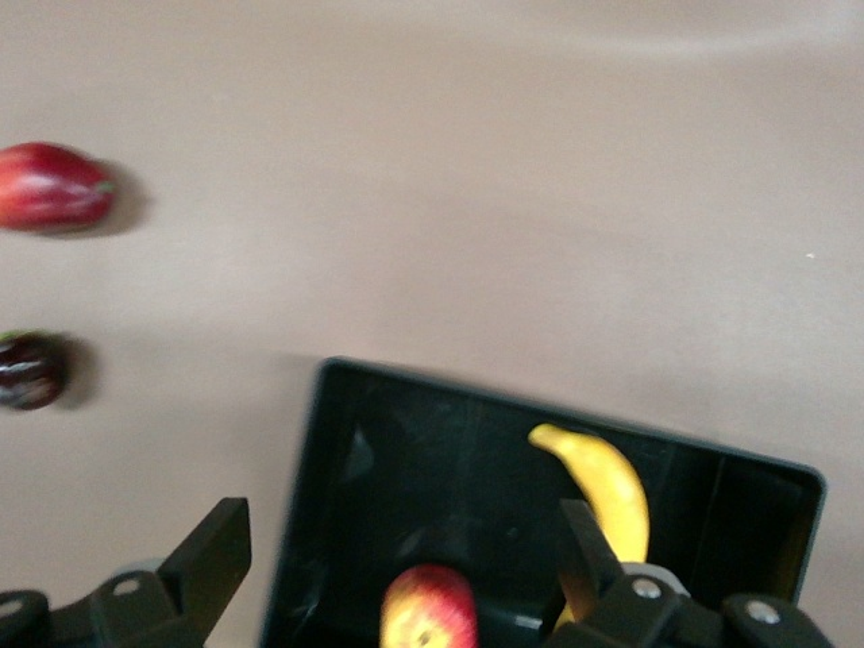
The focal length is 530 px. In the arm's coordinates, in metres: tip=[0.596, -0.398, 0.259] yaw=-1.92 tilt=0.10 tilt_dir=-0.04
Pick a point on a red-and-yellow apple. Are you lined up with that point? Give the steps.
Red-and-yellow apple: pixel (429, 610)
Going straight down, the gripper lands at: (434, 409)
Offset right in the picture ≈ -0.003 m
Offset up in the picture ≈ -0.131 m
Picture right, in the arm's axes = (cos(yaw), sin(yaw)) = (cos(-1.92), sin(-1.92)) = (-0.342, -0.940)
Picture up, in the arm's axes = (-sin(yaw), cos(yaw)) = (0.940, -0.342)
Move = offset right × picture right + offset up × picture up = -0.003 × (-0.342, -0.940) + (-0.131) × (0.940, -0.342) = (-0.122, 0.048) m
Goal = tip + move = (0.596, -0.398) + (-0.122, 0.048) = (0.474, -0.350) m
Distance to move = √((-0.122)² + 0.048²) = 0.131 m
Lined up (within 0.02 m)? 0.131 ≥ 0.02, so no
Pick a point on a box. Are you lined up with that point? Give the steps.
Box: pixel (405, 471)
Going straight down, the gripper lands at: (434, 409)
Offset right in the picture ≈ -0.024 m
Offset up in the picture ≈ -0.050 m
Picture right, in the arm's axes = (cos(yaw), sin(yaw)) = (cos(-1.92), sin(-1.92)) = (-0.342, -0.940)
Picture up, in the arm's axes = (-sin(yaw), cos(yaw)) = (0.940, -0.342)
Move = offset right × picture right + offset up × picture up = -0.024 × (-0.342, -0.940) + (-0.050) × (0.940, -0.342) = (-0.039, 0.040) m
Goal = tip + move = (0.596, -0.398) + (-0.039, 0.040) = (0.557, -0.358) m
Distance to move = √((-0.039)² + 0.040²) = 0.056 m
Lined up (within 0.02 m)? 0.056 ≥ 0.02, so no
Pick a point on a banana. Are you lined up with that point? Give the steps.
Banana: pixel (601, 486)
Going straight down, the gripper lands at: (434, 409)
Offset right in the picture ≈ 0.121 m
Offset up in the picture ≈ -0.052 m
Picture right, in the arm's axes = (cos(yaw), sin(yaw)) = (cos(-1.92), sin(-1.92)) = (-0.342, -0.940)
Picture up, in the arm's axes = (-sin(yaw), cos(yaw)) = (0.940, -0.342)
Move = offset right × picture right + offset up × picture up = 0.121 × (-0.342, -0.940) + (-0.052) × (0.940, -0.342) = (-0.090, -0.096) m
Goal = tip + move = (0.596, -0.398) + (-0.090, -0.096) = (0.506, -0.494) m
Distance to move = √((-0.090)² + (-0.096)²) = 0.132 m
Lined up (within 0.02 m)? 0.132 ≥ 0.02, so no
